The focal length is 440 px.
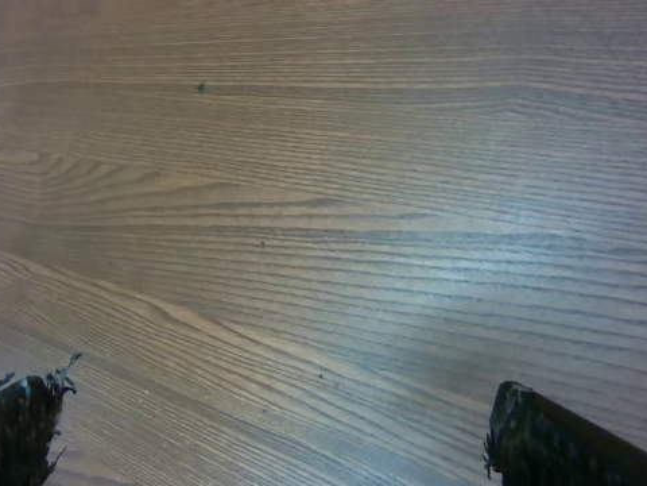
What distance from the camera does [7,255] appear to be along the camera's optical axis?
47.5 centimetres

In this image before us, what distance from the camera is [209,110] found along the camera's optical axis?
410 mm

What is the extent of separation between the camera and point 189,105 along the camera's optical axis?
41.9cm

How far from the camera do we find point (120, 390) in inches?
15.66

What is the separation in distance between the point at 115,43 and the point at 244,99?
195 mm

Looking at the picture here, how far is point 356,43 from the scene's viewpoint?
1.214 ft

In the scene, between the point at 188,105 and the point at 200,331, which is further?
the point at 188,105

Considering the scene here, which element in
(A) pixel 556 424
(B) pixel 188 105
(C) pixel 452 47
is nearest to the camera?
(A) pixel 556 424

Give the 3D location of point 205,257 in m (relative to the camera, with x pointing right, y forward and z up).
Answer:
(-0.107, 0.388, -0.013)

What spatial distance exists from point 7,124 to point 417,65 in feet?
1.627

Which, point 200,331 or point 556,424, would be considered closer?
point 556,424

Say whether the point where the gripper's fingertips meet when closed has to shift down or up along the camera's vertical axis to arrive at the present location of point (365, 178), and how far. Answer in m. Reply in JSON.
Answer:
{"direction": "up", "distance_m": 0.085}

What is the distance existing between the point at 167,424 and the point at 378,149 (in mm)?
298

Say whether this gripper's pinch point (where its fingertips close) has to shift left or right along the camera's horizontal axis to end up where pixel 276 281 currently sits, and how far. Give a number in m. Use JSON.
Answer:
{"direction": "left", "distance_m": 0.030}

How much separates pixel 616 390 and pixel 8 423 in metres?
0.319

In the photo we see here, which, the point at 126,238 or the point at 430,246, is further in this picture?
the point at 126,238

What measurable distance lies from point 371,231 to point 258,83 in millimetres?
176

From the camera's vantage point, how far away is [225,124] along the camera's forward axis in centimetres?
40.2

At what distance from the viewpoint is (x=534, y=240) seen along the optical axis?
30.8 centimetres

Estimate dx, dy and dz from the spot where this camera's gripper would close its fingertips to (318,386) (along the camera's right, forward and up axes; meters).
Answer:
(0.005, 0.245, -0.077)

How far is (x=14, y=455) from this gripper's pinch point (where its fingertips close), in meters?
0.051

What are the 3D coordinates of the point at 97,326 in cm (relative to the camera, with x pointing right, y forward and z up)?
(-22.6, 41.8, -8.3)

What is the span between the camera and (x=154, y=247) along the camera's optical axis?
0.408 m

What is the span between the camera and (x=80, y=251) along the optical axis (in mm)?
438

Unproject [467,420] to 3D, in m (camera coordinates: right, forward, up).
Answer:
(0.096, 0.305, -0.120)

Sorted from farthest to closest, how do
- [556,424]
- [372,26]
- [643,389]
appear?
[372,26]
[643,389]
[556,424]

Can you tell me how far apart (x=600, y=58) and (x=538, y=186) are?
9.5 cm
